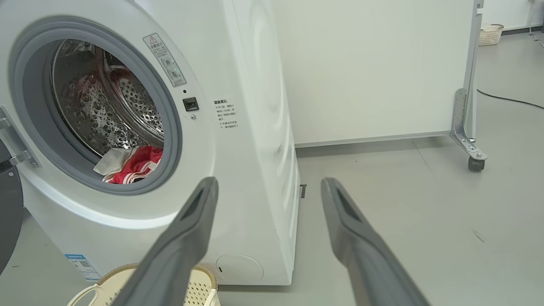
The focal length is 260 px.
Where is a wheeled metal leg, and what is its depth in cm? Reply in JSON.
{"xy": [477, 157], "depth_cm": 82.7}
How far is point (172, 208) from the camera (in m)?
0.561
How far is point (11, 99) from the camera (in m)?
0.493
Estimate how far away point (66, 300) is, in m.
0.749
